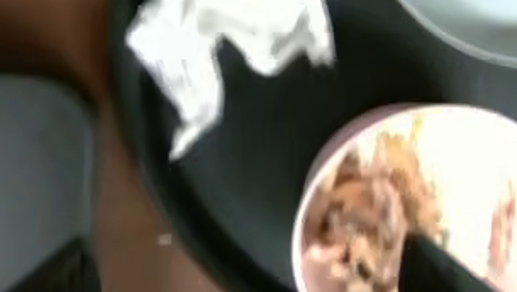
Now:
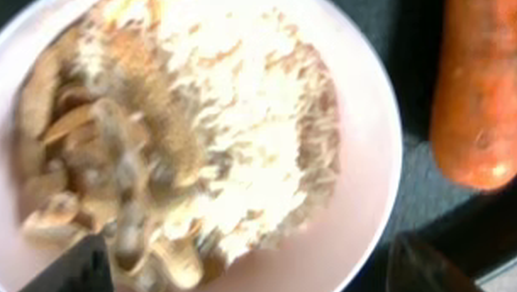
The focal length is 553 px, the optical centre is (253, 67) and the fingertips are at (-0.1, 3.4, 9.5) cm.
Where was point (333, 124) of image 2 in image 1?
[510, 227]
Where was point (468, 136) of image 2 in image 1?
out of view
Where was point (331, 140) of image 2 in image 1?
[507, 237]
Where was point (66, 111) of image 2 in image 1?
[346, 181]
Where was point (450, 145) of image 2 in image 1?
out of view
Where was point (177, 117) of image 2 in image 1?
[423, 202]
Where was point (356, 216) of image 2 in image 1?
out of view
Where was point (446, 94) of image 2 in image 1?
out of view
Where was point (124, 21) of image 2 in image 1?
[393, 134]
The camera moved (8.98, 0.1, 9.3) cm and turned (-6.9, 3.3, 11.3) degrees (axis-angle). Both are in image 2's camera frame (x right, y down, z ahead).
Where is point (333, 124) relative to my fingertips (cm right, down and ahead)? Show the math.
Match in image 1: (510, 227)
Lens distortion: small
Corrected for the turn = (510, 227) rotated by (6.9, -3.3, -11.3) degrees = (486, 107)
Disparity in x = 486 − 333 = 153 px
Pixels from centre = 486 − 253 = 233 px
Depth = (focal length × move right − pixels from centre × move ahead) ÷ disparity = (553 × 8.98 − 233 × 9.3) ÷ 153 = (4965.94 − 2166.9) ÷ 153 = 2799.04 ÷ 153 = 18.3 cm
Right of the camera = (x − centre x) × depth ÷ focal length = (333 − 253) × 18.3 ÷ 553 = 2.6 cm
Down from the camera = (y − centre y) × depth ÷ focal length = (124 − 67) × 18.3 ÷ 553 = 1.9 cm
From the fingertips = (right, down, depth) − fingertips = (2.6, 1.9, 18.3) − (-0.1, 3.4, 9.5) = (2.7, -1.5, 8.8) cm
Would closing now pinch that exact spot? no
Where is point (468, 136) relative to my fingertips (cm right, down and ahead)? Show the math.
Match in image 1: out of view, so can't triangulate
Depth ≈ 17.7 cm
Right of the camera = (x − centre x) × depth ÷ focal length = (468 − 253) × 17.7 ÷ 553 = 6.9 cm
Down from the camera = (y − centre y) × depth ÷ focal length = (136 − 67) × 17.7 ÷ 553 = 2.2 cm
From the fingertips = (right, down, depth) − fingertips = (6.9, 2.2, 17.7) − (-0.1, 3.4, 9.5) = (7.0, -1.2, 8.2) cm
Would closing now pinch that exact spot? no
